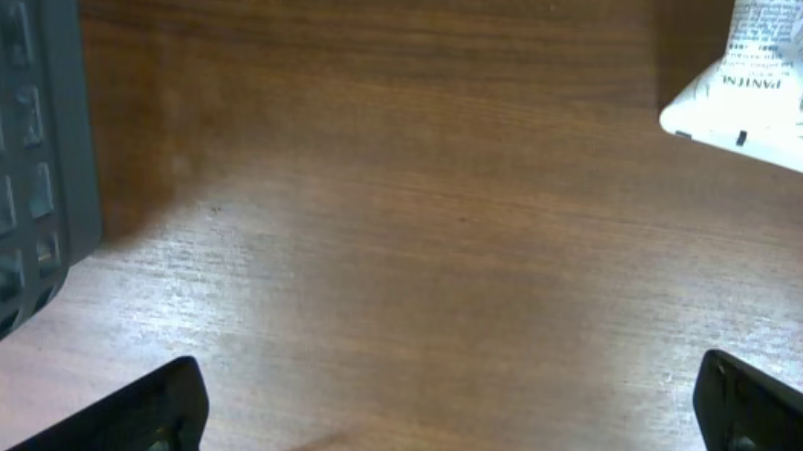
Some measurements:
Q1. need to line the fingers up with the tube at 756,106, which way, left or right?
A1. right

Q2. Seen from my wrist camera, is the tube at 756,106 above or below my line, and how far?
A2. up: 0.8 inches

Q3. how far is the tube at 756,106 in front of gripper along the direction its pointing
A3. 5.2 inches

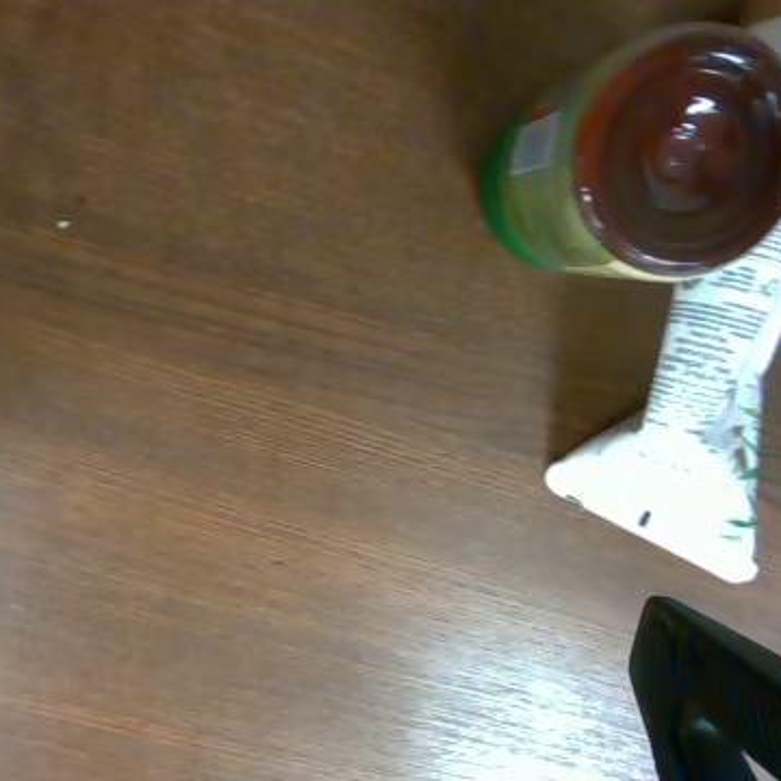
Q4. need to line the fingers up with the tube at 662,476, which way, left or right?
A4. right

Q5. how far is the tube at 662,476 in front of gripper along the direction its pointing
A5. 5.4 inches

